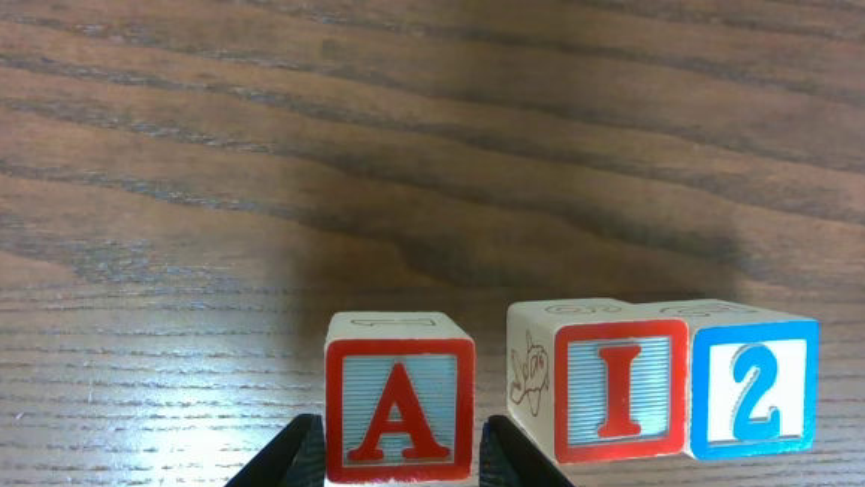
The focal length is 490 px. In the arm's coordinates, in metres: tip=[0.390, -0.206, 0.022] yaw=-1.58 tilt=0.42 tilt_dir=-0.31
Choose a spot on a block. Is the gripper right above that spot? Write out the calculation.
Block: pixel (399, 353)
Going straight down, the gripper lands at: (394, 440)
Gap right in the image ~ 0.000 m
Gap up in the image ~ 0.018 m
Image right, in the arm's axes = (cos(yaw), sin(yaw)) = (cos(-1.58), sin(-1.58)) = (-0.009, -1.000)
Image up, in the arm's axes = (-sin(yaw), cos(yaw)) = (1.000, -0.009)
Move = gap right * image right + gap up * image up = 0.000 * (-0.009, -1.000) + 0.018 * (1.000, -0.009) = (0.018, 0.000) m
Target = tip + move = (0.390, -0.206) + (0.018, 0.000) = (0.408, -0.206) m
Distance to move = sqrt(0.018**2 + 0.000**2) = 0.018 m
Lined up (within 0.02 m)? 0.018 < 0.02, so yes
